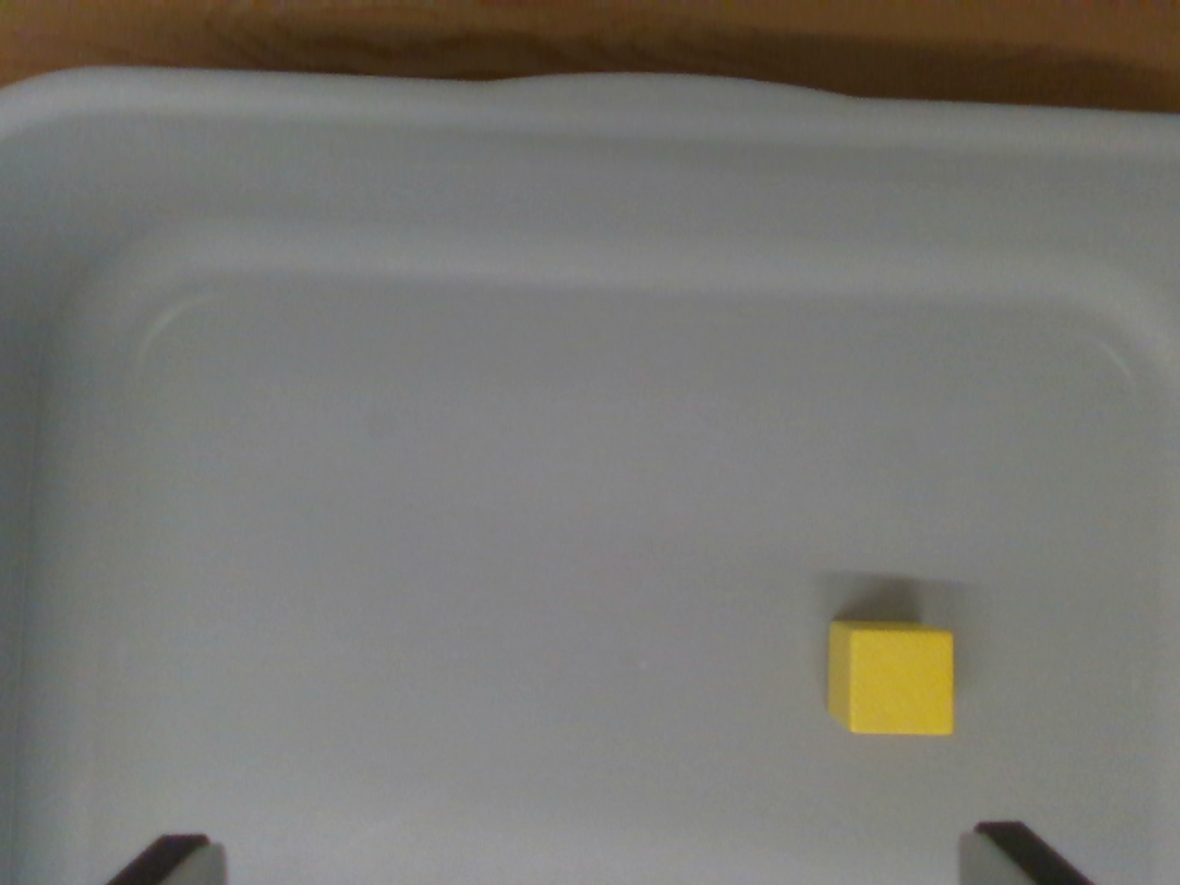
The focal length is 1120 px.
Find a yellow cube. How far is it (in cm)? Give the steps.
Pixel: (891, 679)
Edge pixels: (828, 678), (954, 678)
Span in pixels = 954 − 828 = 126 px
Real span ≈ 5.4 cm
Depth = focal length × real span ÷ span in pixels = 1120 × 5.4 ÷ 126 = 48.0 cm
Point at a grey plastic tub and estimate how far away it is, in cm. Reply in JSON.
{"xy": [554, 203], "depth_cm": 52.6}
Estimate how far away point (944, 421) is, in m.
0.53
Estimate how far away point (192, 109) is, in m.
0.44
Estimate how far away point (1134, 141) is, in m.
0.45
